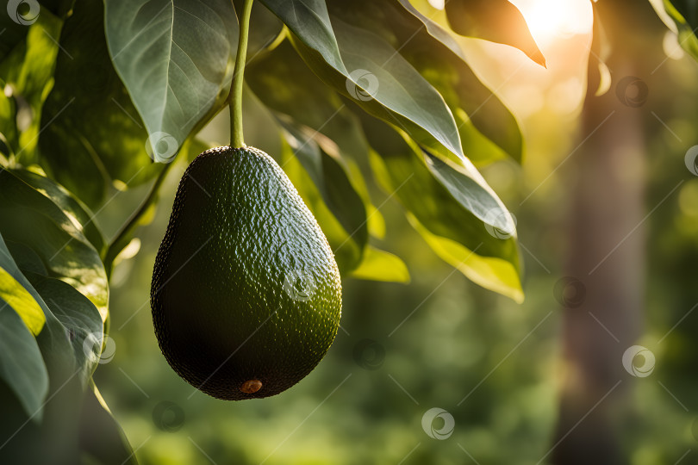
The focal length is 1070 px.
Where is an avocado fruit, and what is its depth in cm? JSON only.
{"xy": [244, 279], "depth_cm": 39.5}
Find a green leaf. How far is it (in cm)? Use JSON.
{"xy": [449, 209], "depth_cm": 50.3}
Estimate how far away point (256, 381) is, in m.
0.410
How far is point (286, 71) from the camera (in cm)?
53.9
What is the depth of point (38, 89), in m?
0.507
